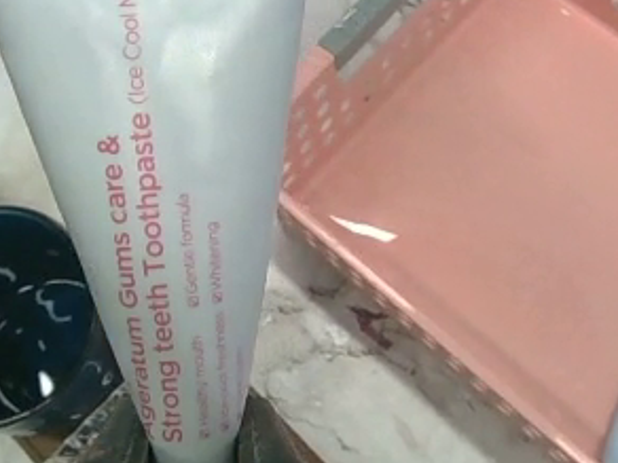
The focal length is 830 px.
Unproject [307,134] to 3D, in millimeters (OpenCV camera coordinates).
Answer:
(-1, -46, 400)

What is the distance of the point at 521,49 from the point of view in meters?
0.455

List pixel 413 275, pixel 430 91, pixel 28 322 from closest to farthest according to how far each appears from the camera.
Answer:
pixel 28 322, pixel 413 275, pixel 430 91

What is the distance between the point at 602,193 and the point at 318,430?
184 millimetres

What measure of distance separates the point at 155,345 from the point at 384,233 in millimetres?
323

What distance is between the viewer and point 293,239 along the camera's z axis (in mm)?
433

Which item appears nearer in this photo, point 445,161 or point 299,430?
point 299,430

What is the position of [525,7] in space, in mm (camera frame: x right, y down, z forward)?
(114, -118, 462)

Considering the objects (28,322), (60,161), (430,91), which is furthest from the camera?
(430,91)

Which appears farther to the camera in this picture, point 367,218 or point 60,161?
point 367,218

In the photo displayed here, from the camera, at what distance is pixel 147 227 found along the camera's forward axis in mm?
109

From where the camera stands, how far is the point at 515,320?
0.411m

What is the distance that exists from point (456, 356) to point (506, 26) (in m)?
0.210

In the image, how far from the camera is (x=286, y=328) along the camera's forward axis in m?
0.419

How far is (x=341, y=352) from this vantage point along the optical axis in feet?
1.357

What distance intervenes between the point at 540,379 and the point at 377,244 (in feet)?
0.337

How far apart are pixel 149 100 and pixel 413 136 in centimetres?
34.7

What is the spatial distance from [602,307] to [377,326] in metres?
0.108

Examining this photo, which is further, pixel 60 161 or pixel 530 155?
pixel 530 155

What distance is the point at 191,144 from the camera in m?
0.108

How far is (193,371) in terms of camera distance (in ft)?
0.371

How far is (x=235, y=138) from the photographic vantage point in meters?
0.110

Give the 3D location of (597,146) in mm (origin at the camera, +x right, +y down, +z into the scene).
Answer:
(145, -42, 436)
